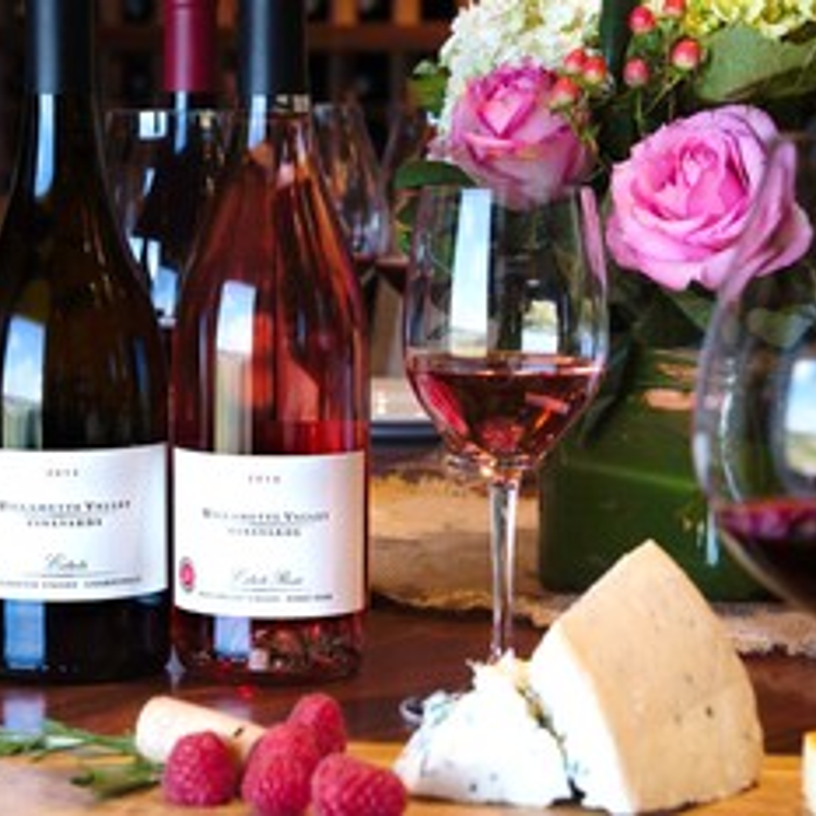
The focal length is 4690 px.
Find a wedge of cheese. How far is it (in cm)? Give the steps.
Location: (485, 744)
Edges: (400, 747), (558, 744)
Apparent size = √((558 − 400)² + (747 − 744)²) = 158 px
True size ≈ 5.4 cm
Depth = focal length × true size ÷ apparent size = 4690 × 5.4 ÷ 158 = 160.3 cm
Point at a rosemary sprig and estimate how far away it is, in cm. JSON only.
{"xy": [50, 740], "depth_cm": 166.3}
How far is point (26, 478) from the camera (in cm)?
181.9
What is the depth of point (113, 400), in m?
1.874
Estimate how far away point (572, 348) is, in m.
1.775
